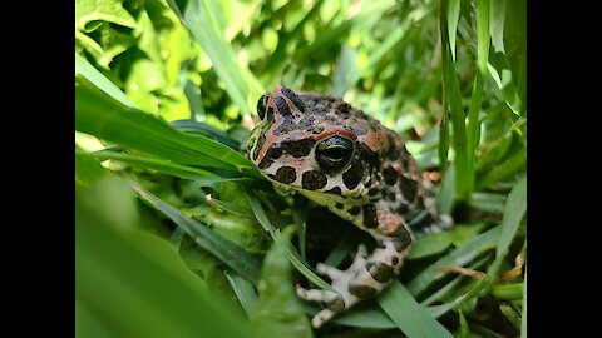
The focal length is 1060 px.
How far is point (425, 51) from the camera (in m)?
0.250
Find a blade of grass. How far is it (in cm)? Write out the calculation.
Position in the image: (151, 134)
Edges: (75, 107), (258, 175)
Apparent size = √((258 - 75)² + (175 - 107)²) = 195 px
Actual size ≈ 3.0 cm
Distance from the camera = focal length × actual size / apparent size = 1060 × 3.0 / 195 = 16.3 cm
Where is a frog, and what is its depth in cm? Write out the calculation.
Position in the image: (345, 184)
Edges: (280, 84), (398, 272)
Apparent size = √((398 - 280)² + (272 - 84)²) = 222 px
Actual size ≈ 4.3 cm
Distance from the camera = focal length × actual size / apparent size = 1060 × 4.3 / 222 = 20.5 cm
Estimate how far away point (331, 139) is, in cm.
19.9
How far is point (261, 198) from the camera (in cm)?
20.4
